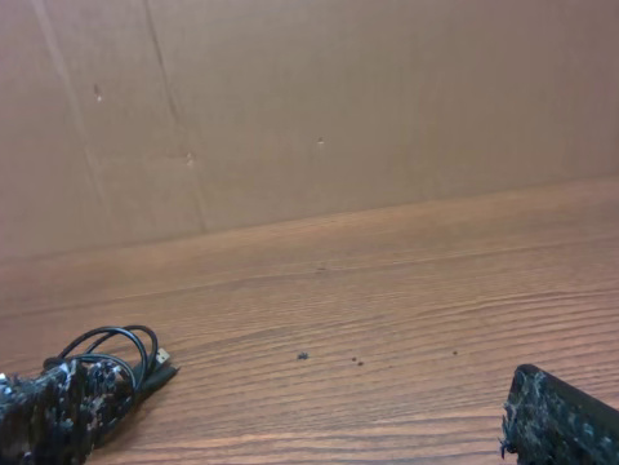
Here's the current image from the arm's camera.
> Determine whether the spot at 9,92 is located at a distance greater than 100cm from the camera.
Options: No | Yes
No
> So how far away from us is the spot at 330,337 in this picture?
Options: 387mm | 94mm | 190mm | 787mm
387mm
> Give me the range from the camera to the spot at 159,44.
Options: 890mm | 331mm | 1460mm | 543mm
543mm
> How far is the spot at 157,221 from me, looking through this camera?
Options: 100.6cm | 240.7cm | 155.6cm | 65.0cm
65.0cm
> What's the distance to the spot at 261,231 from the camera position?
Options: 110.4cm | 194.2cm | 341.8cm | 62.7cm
62.7cm
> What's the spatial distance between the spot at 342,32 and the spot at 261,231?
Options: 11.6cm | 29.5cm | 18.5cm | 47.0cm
29.5cm
